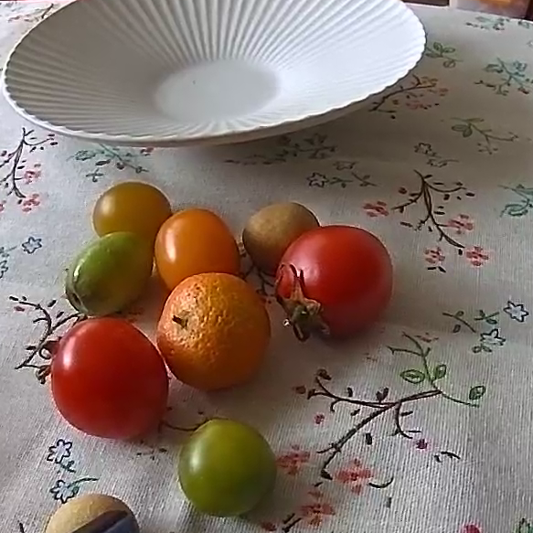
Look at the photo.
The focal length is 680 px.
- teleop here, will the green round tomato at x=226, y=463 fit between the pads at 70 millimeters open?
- yes
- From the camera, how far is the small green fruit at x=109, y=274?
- 22.6 centimeters
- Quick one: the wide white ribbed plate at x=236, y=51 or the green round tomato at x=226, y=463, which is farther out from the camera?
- the wide white ribbed plate
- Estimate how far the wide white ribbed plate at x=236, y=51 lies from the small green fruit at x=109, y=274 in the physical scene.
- 19.0 centimeters
